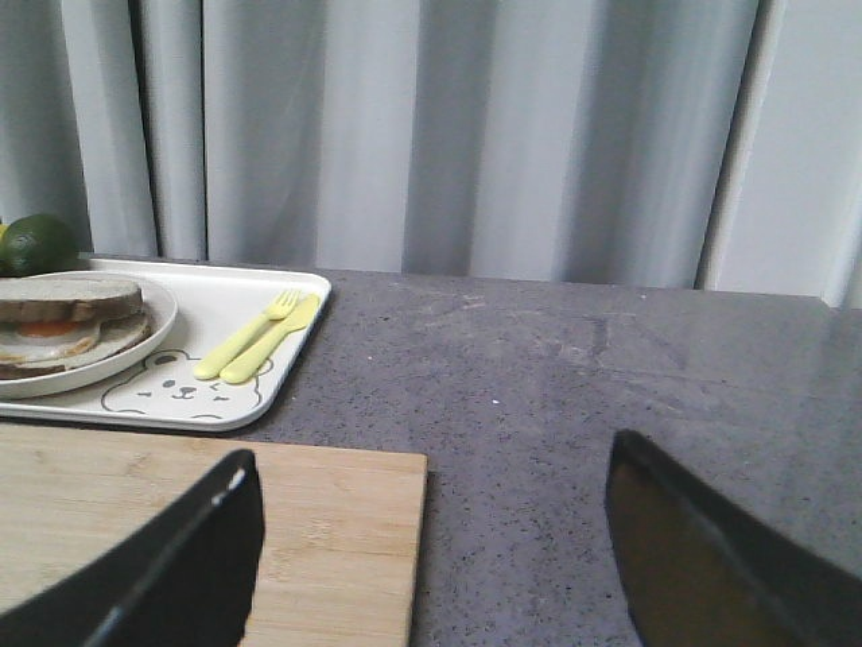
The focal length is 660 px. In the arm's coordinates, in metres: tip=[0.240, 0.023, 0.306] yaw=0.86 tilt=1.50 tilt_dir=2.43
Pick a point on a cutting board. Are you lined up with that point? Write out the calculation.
Cutting board: pixel (342, 508)
Where the gripper would land if it went straight down: below the image
Offset right in the image ≈ -0.053 m
Offset up in the image ≈ 0.201 m
Image right, in the arm's axes = (cos(yaw), sin(yaw)) = (cos(0.86), sin(0.86)) = (0.652, 0.758)
Image up, in the arm's axes = (-sin(yaw), cos(yaw)) = (-0.758, 0.652)
Move = offset right · image right + offset up · image up = -0.053 · (0.652, 0.758) + 0.201 · (-0.758, 0.652) = (-0.187, 0.091) m
Goal = tip + move = (0.240, 0.023) + (-0.187, 0.091) = (0.053, 0.114) m
Length of the move = √((-0.187)² + 0.091²) = 0.208 m
Lined up (within 0.02 m)? 0.208 ≥ 0.02, so no
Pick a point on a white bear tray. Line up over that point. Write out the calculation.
White bear tray: pixel (156, 394)
Where the gripper would land if it went straight down: below the image
Offset right in the image ≈ -0.209 m
Offset up in the image ≈ 0.335 m
Image right, in the arm's axes = (cos(yaw), sin(yaw)) = (cos(0.86), sin(0.86)) = (0.652, 0.758)
Image up, in the arm's axes = (-sin(yaw), cos(yaw)) = (-0.758, 0.652)
Move = offset right · image right + offset up · image up = -0.209 · (0.652, 0.758) + 0.335 · (-0.758, 0.652) = (-0.390, 0.060) m
Goal = tip + move = (0.240, 0.023) + (-0.390, 0.060) = (-0.150, 0.083) m
Length of the move = √((-0.390)² + 0.060²) = 0.395 m
Already lined up (within 0.02 m)? 0.395 ≥ 0.02, so no
